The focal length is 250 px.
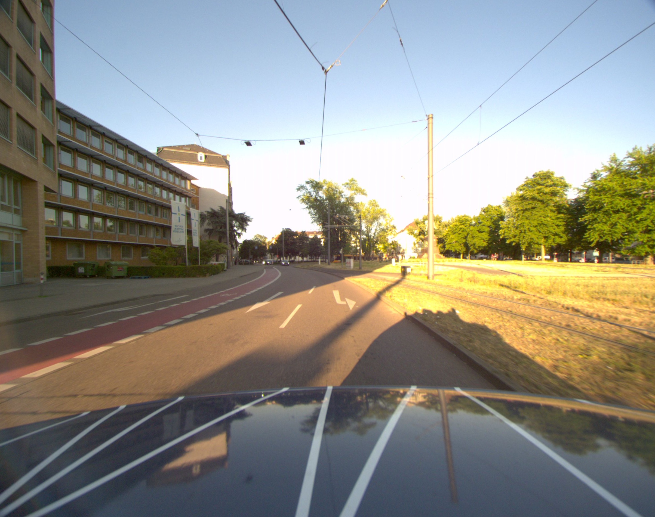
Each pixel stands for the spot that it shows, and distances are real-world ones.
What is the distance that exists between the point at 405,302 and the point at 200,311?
7.23 m

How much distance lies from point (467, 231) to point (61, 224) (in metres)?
84.9

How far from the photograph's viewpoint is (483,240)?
6402 cm

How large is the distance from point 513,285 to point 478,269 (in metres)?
14.6

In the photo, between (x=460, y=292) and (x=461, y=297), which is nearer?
(x=461, y=297)

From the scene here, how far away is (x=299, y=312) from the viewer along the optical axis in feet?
26.4

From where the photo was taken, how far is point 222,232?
41369mm

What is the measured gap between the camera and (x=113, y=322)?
7.55 meters

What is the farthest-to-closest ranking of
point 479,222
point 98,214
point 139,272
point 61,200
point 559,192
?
point 479,222, point 559,192, point 98,214, point 61,200, point 139,272

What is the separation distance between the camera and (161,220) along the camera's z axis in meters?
37.4

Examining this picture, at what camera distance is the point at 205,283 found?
63.8 feet

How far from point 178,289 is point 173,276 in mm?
6830

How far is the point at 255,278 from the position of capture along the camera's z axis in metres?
23.7

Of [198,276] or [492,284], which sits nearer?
[492,284]

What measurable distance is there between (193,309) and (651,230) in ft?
170

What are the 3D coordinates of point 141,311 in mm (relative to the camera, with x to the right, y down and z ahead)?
(-6826, 1966, 9137)

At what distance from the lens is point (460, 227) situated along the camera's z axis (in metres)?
76.5

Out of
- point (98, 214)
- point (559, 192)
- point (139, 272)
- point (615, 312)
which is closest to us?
point (615, 312)

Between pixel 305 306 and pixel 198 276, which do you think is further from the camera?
pixel 198 276

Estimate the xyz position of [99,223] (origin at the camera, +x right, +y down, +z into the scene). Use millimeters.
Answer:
(-26025, -3900, 28641)

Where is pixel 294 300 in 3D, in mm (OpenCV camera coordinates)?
(-1414, 1787, 10505)

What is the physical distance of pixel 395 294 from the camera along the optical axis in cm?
1061

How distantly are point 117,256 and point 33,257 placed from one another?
48.9 feet
